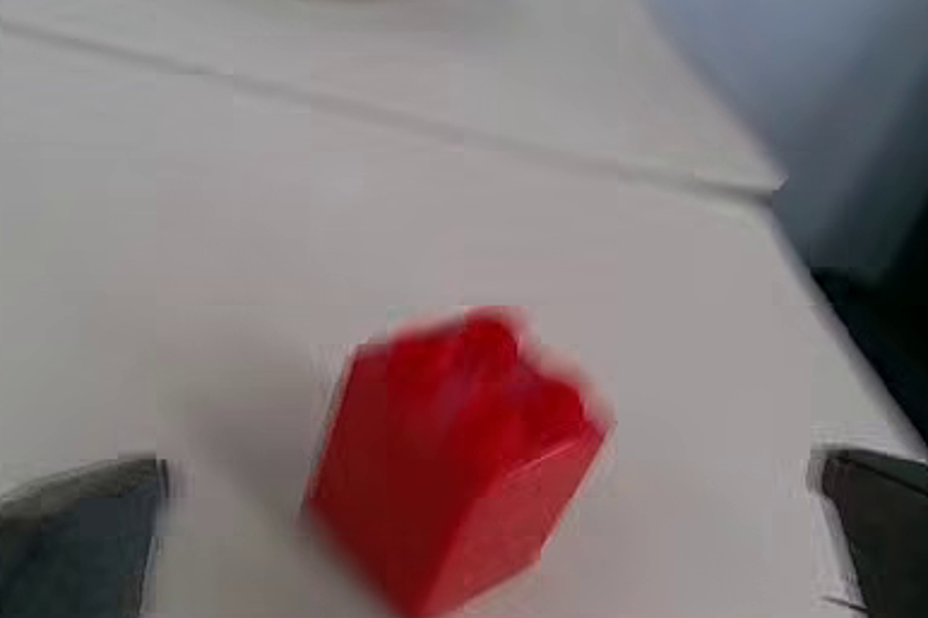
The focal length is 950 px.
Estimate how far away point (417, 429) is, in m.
0.15
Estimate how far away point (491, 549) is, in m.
0.17
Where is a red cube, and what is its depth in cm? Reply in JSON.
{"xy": [455, 458], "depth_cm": 14.9}
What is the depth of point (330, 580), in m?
0.17
